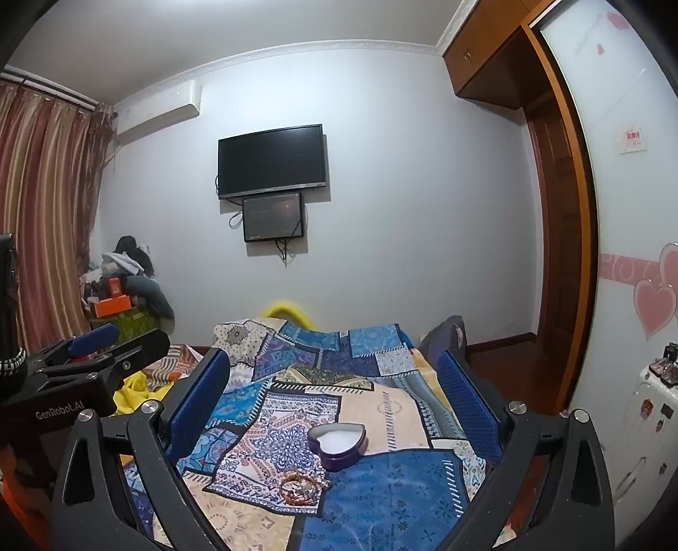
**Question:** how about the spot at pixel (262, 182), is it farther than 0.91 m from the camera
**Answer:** yes

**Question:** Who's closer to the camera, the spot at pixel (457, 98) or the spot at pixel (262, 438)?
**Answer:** spot at pixel (262, 438)

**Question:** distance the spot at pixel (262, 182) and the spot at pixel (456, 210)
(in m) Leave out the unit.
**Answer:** 1.34

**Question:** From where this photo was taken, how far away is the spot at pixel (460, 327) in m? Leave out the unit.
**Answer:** 1.52

